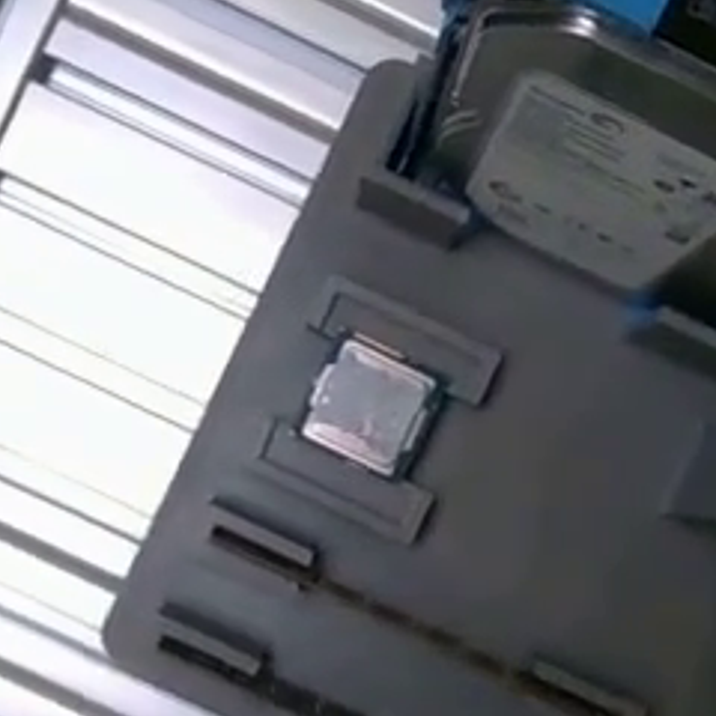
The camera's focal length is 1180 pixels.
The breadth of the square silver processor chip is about 36 millimetres.
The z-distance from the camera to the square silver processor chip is 355 millimetres.
